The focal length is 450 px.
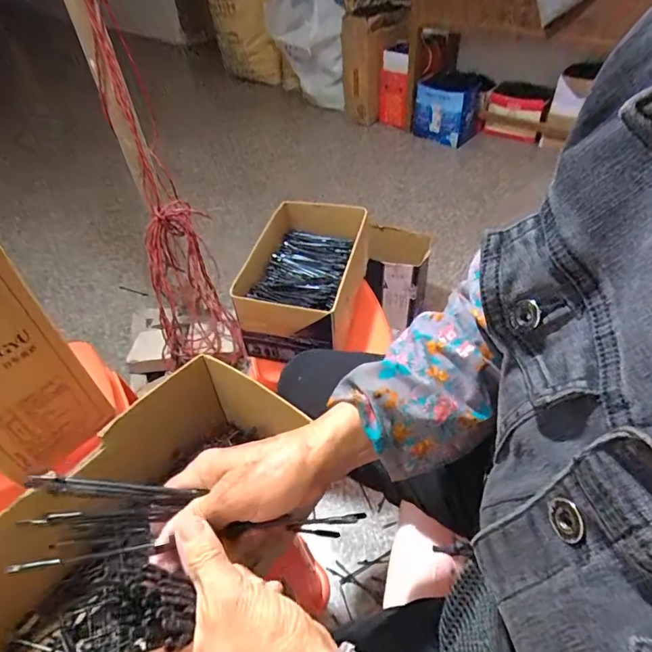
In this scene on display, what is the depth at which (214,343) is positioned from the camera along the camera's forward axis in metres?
1.106

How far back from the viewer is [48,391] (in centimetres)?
59.3

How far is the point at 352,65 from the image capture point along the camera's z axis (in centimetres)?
205.1

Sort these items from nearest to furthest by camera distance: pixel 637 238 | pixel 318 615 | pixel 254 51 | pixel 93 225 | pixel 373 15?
pixel 637 238, pixel 318 615, pixel 93 225, pixel 373 15, pixel 254 51

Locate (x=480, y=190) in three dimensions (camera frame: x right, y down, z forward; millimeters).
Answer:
(579, -508, 1685)

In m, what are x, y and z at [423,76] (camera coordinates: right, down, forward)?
(0.438, -1.127, 2.029)

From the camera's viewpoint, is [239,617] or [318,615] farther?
[318,615]

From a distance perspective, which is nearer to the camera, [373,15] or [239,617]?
[239,617]

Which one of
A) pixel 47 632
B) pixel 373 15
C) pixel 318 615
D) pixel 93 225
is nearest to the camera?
pixel 47 632

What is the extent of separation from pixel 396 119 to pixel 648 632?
210.5 cm

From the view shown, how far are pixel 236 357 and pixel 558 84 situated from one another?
166.7 cm

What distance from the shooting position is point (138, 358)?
1060 mm

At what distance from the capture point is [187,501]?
292 millimetres

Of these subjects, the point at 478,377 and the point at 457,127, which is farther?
the point at 457,127

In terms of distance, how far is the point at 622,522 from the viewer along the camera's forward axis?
150 millimetres

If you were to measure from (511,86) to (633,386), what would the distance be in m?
2.040

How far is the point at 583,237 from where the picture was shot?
0.202 m

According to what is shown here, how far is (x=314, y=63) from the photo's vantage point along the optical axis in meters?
1.987

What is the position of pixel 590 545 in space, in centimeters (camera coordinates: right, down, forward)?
(9.8, 8.2, 16.8)

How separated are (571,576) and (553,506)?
2.5cm

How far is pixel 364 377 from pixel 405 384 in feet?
0.097

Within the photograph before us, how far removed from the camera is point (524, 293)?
0.227 m

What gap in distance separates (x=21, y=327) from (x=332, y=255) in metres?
0.504
